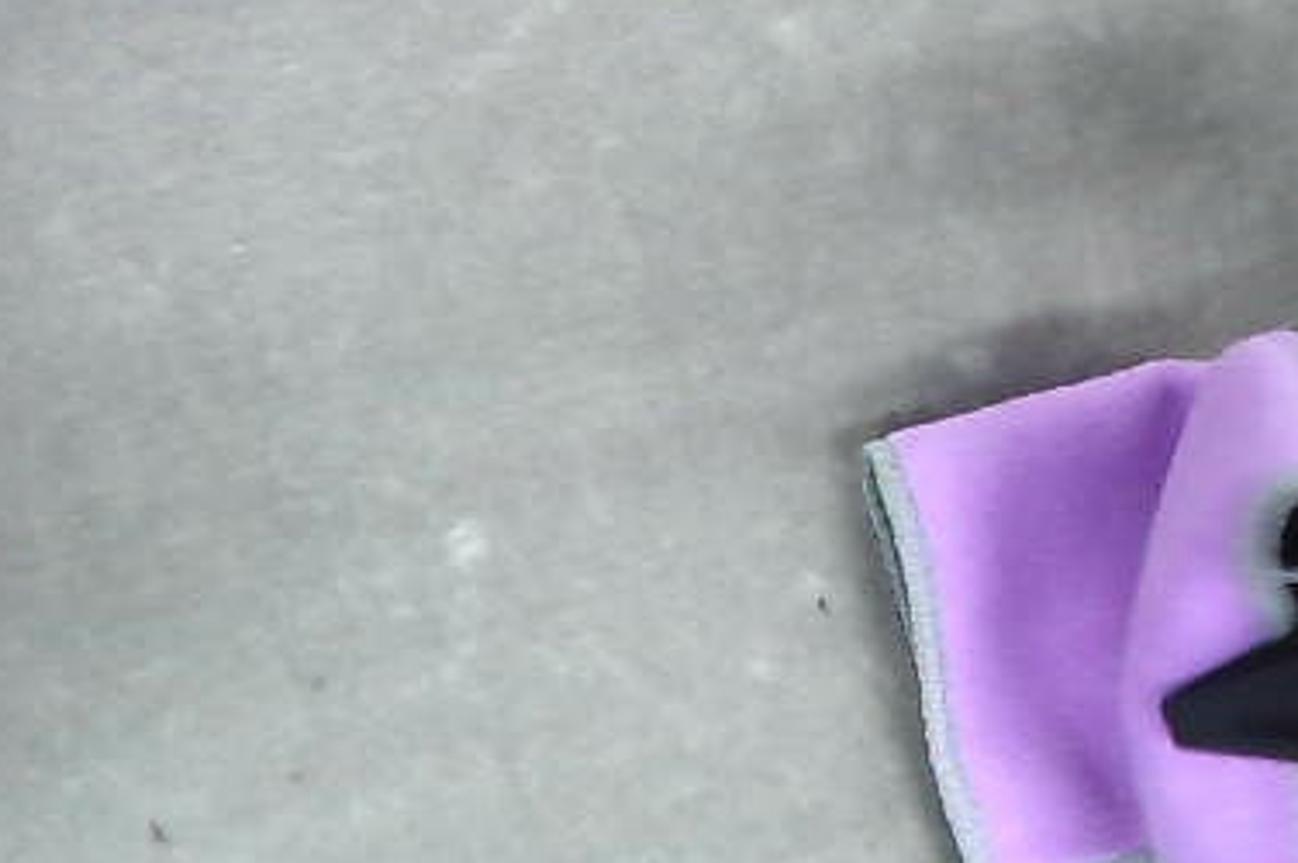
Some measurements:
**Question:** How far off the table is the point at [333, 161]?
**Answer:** Around 0.0 inches.

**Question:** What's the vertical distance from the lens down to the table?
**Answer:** Around 13.6 inches.

